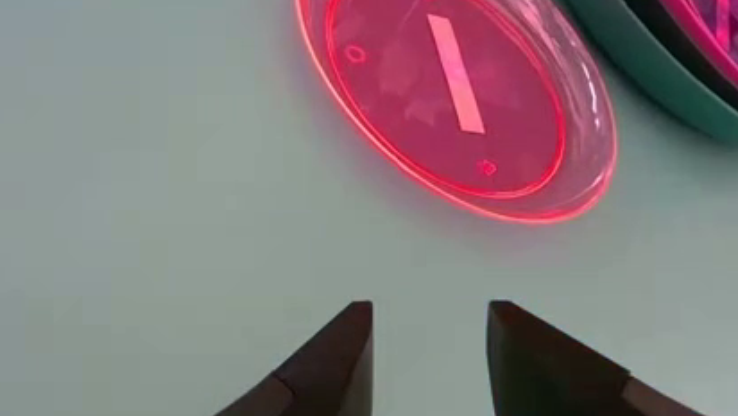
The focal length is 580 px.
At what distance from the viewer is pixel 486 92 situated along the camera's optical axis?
0.24m

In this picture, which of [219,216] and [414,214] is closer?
[219,216]

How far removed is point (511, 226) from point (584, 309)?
0.04m

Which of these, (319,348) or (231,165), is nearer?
(319,348)

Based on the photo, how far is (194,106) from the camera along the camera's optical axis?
176 mm

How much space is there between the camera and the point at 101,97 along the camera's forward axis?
0.16 meters

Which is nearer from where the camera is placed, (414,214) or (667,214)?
(414,214)

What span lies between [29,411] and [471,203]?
14.8cm

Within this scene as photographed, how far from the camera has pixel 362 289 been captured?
17.4 centimetres

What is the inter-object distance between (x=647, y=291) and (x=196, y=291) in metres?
0.18

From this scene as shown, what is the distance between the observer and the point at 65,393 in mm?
127

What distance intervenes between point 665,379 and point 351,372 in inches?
7.46

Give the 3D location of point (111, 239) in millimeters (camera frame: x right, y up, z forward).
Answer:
(-65, -8, 147)

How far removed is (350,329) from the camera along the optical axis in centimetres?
9.1

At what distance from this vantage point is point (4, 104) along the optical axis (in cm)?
15.0

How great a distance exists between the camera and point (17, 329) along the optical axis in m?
0.13

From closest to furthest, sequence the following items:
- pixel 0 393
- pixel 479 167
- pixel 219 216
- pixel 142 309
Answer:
pixel 0 393, pixel 142 309, pixel 219 216, pixel 479 167

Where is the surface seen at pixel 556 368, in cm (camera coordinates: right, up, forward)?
(2.5, -2.1, 7.6)

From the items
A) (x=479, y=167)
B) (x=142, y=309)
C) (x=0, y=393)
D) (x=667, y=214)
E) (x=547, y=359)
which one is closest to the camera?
(x=547, y=359)

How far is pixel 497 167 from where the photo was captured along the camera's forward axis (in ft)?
0.74

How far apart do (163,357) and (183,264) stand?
0.082ft

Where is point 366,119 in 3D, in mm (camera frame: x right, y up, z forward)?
(-1, 31, 205)

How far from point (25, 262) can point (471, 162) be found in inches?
5.92
